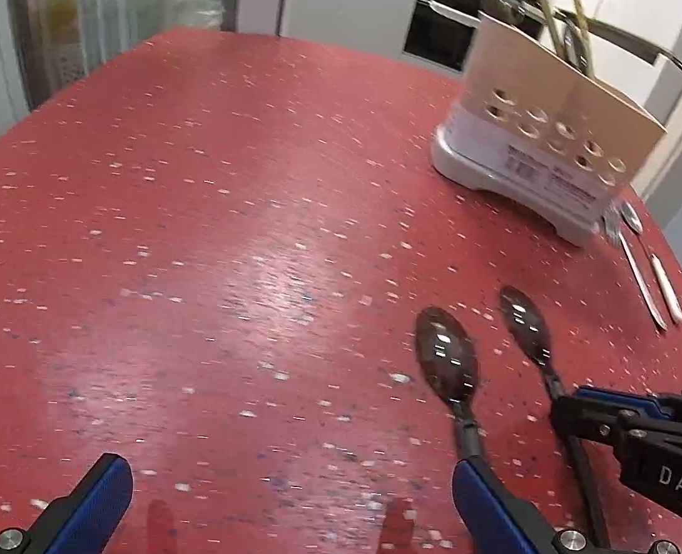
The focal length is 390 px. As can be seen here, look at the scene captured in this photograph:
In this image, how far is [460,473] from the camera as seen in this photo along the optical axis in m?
0.101

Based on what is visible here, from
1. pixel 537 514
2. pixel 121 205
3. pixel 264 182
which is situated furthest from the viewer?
pixel 264 182

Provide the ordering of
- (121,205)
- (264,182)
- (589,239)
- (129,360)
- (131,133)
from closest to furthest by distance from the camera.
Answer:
(129,360)
(121,205)
(264,182)
(131,133)
(589,239)

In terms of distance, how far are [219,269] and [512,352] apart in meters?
0.155

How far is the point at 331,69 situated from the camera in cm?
42.1

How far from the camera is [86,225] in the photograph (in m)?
0.183

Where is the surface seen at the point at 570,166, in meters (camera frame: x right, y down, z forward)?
(0.170, -0.089, 0.242)

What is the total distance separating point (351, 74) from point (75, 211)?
0.352 m

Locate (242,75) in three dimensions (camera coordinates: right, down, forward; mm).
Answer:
(-94, -216, 359)

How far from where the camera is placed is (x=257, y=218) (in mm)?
209

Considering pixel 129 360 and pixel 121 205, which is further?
pixel 121 205

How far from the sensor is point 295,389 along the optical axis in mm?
147

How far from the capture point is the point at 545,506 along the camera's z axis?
0.443 feet

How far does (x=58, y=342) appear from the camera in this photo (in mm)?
135

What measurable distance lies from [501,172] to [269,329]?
214 millimetres

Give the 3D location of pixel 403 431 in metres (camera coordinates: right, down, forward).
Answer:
(0.027, 0.061, 0.146)

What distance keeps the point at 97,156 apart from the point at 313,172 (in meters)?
0.155

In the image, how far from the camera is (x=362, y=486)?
5.00 inches

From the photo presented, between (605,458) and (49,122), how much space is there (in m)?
0.486

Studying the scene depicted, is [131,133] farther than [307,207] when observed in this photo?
Yes

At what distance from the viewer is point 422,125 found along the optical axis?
353mm

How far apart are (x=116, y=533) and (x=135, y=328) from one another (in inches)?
3.40

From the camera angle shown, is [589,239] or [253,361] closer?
[253,361]
